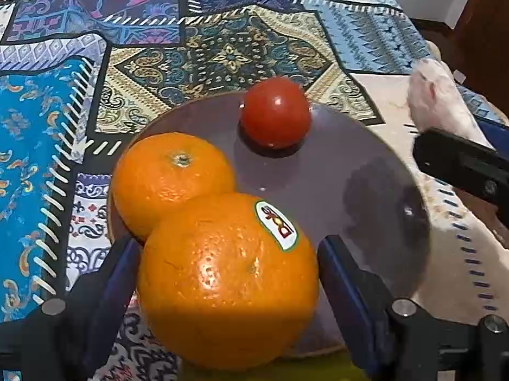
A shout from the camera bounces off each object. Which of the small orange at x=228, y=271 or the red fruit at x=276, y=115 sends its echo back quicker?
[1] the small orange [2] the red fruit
1

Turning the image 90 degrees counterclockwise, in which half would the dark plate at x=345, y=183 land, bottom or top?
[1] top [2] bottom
1

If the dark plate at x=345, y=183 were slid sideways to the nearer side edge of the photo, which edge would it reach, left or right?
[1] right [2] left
1

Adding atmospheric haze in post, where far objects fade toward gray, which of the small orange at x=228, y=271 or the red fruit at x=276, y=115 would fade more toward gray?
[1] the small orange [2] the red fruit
2

